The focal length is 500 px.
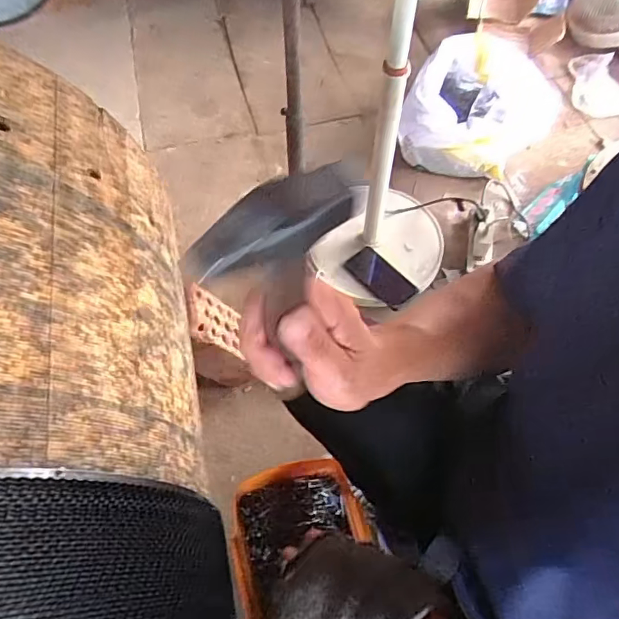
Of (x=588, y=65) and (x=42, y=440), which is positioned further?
(x=588, y=65)

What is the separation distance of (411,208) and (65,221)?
0.863 metres

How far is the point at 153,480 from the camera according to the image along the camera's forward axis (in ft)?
1.273

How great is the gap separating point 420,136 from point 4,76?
0.992 meters

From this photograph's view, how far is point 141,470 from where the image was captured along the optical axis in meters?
0.389

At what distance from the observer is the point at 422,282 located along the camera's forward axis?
1.066 meters

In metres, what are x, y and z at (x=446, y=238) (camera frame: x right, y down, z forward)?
(0.329, -0.170, 1.195)

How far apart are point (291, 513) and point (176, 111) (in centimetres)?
120.2

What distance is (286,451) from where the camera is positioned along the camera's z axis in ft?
3.093

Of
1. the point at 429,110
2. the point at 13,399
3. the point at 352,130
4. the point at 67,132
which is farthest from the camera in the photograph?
the point at 352,130

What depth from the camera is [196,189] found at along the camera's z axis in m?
1.244

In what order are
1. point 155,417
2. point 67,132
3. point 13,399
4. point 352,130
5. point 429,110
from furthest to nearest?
1. point 352,130
2. point 429,110
3. point 67,132
4. point 155,417
5. point 13,399

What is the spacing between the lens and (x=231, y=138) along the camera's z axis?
1.351 metres

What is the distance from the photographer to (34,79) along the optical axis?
50.3 centimetres

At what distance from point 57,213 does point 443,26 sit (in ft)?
5.019

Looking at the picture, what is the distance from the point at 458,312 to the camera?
42.9cm

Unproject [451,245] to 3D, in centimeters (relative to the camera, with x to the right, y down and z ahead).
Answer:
(33.5, -15.1, 117.5)

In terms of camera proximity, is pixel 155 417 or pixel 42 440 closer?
pixel 42 440

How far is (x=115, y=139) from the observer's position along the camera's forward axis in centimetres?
57.4

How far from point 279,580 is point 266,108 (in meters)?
1.299

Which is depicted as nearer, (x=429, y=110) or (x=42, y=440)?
(x=42, y=440)

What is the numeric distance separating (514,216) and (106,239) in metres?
0.985

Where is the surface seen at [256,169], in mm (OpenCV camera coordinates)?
(-137, -361, 1288)
